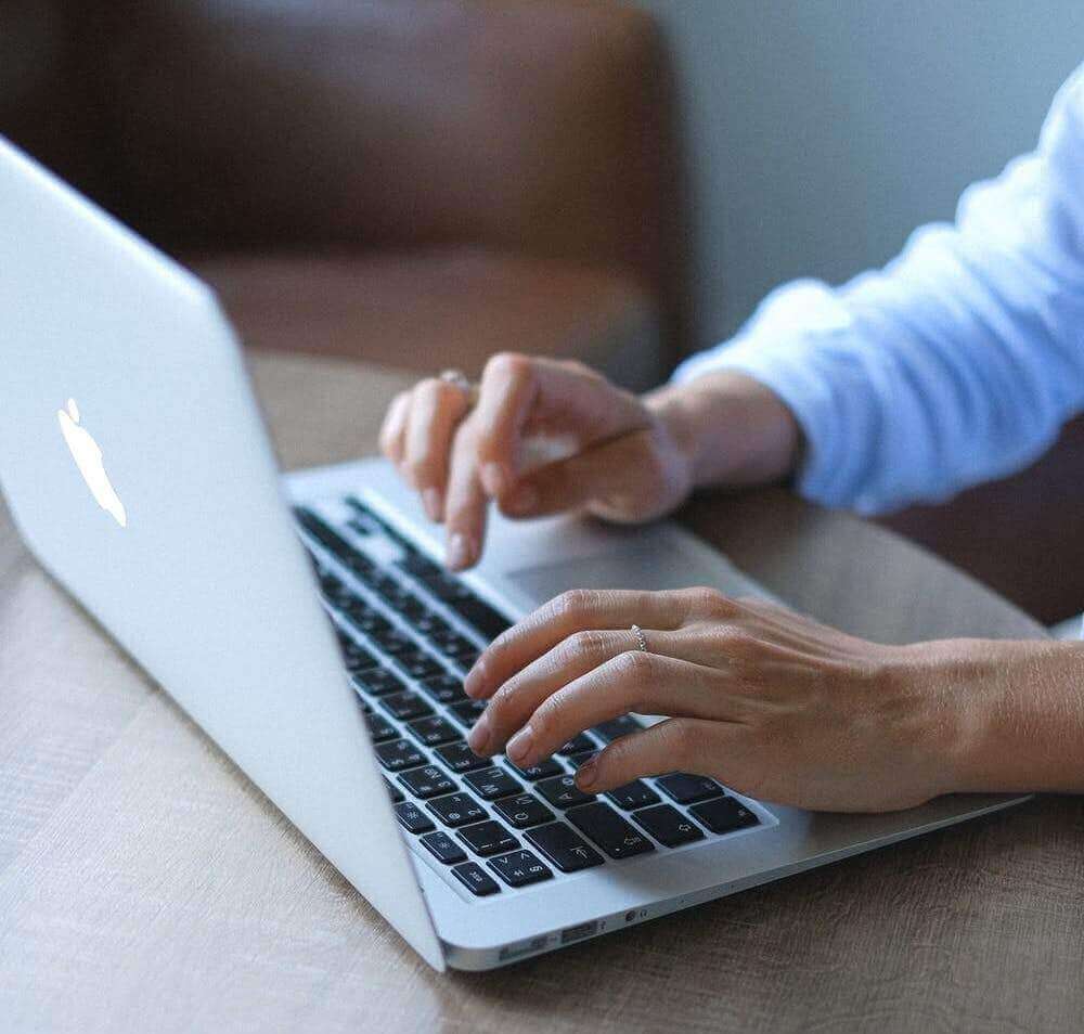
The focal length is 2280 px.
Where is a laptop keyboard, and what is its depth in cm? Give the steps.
Location: (435, 721)
Endpoints: (295, 509), (617, 864)
Apparent size = sqrt((617 - 295)^2 + (864 - 509)^2) = 479 px
Physical size: about 14.9 cm
Depth = focal length * physical size / apparent size = 2280 * 14.9 / 479 = 70.9 cm
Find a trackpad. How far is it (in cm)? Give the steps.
Location: (630, 574)
Endpoints: (504, 577), (753, 583)
Apparent size = sqrt((753 - 504)^2 + (583 - 577)^2) = 249 px
Physical size: about 9.4 cm
Depth = focal length * physical size / apparent size = 2280 * 9.4 / 249 = 86.1 cm
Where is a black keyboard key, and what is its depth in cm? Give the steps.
Location: (609, 830)
Endpoints: (572, 809), (646, 852)
Apparent size = sqrt((646 - 572)^2 + (852 - 809)^2) = 86 px
Physical size: about 2.5 cm
Depth = focal length * physical size / apparent size = 2280 * 2.5 / 86 = 66.3 cm
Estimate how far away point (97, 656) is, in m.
0.784
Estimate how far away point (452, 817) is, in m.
0.677
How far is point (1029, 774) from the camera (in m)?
0.704
